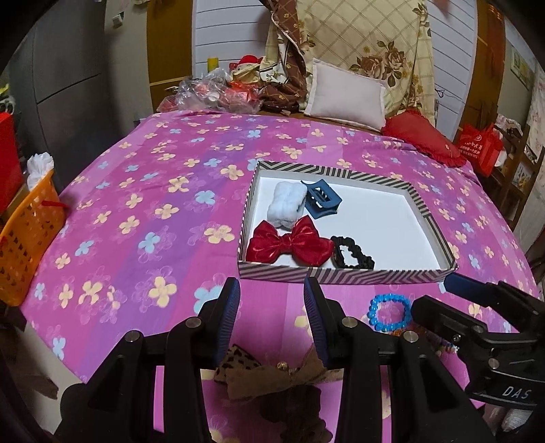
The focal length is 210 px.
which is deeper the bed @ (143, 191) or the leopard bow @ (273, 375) The bed
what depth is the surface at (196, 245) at 0.280 m
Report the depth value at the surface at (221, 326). 0.076 m
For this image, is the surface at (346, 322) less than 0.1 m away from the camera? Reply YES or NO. YES
